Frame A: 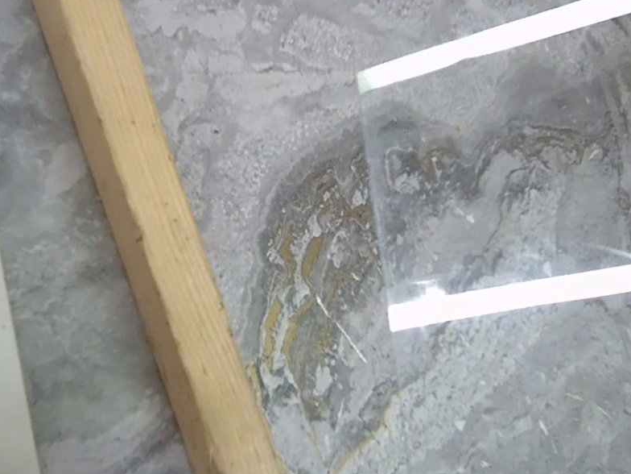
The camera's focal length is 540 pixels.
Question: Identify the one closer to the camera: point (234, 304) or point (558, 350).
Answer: Point (234, 304)

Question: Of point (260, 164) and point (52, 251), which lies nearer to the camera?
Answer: Point (52, 251)

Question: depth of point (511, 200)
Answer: 224 millimeters

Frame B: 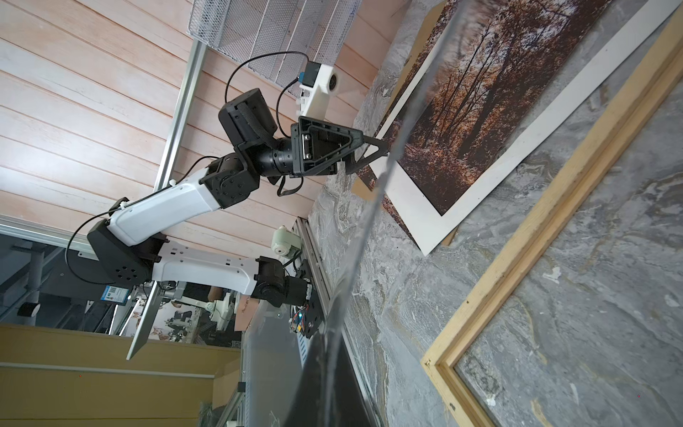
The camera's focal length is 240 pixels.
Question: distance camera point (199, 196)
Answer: 376 millimeters

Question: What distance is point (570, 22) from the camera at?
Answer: 257 millimeters

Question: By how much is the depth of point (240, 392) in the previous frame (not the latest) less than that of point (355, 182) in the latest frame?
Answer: 436 millimeters

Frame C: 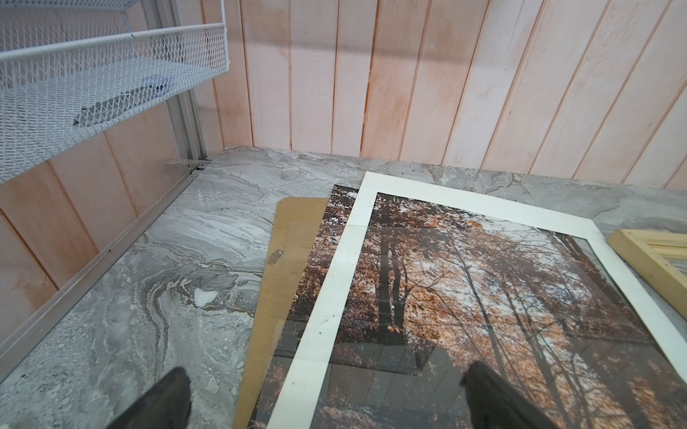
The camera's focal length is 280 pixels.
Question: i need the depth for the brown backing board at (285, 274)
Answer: 267 millimeters

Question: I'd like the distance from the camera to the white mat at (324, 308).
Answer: 242 millimeters

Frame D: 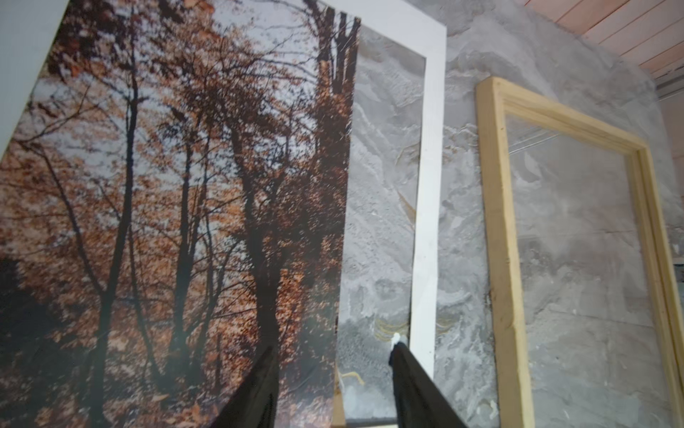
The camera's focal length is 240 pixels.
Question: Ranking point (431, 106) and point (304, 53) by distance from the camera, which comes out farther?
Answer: Point (431, 106)

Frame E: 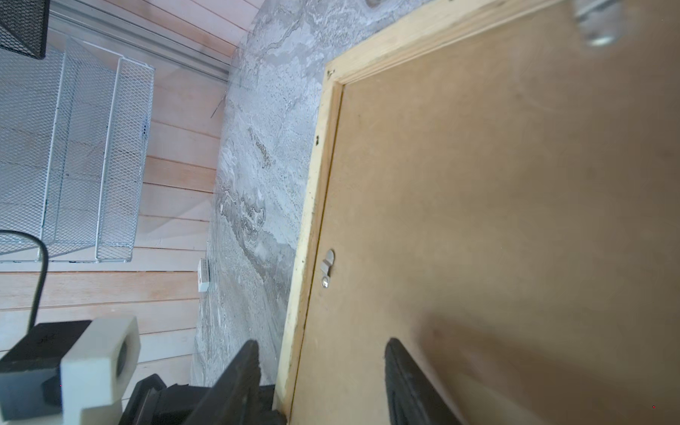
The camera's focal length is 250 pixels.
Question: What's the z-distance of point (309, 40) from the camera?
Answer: 233 millimeters

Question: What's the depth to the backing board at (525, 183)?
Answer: 83 millimeters

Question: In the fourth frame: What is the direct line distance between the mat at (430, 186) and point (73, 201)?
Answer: 248 millimeters

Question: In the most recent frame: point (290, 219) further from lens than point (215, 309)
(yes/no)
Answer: No

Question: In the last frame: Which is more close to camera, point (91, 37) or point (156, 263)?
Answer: Point (91, 37)

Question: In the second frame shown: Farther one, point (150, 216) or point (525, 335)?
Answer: Point (150, 216)

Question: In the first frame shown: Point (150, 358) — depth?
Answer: 135 millimeters

